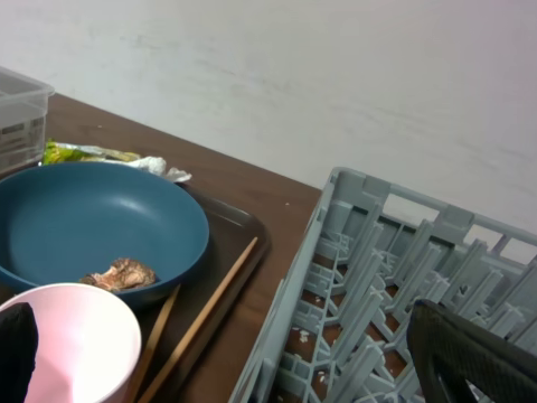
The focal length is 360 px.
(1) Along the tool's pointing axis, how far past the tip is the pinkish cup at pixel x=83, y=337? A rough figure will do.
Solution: 6 cm.
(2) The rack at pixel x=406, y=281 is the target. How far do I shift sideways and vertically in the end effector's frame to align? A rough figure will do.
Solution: 18 cm right / 15 cm down.
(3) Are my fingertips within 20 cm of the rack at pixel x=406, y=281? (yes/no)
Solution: No.
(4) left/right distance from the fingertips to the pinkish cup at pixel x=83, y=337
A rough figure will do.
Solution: 7 cm left.
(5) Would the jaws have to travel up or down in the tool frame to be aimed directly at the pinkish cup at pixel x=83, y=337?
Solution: Down.
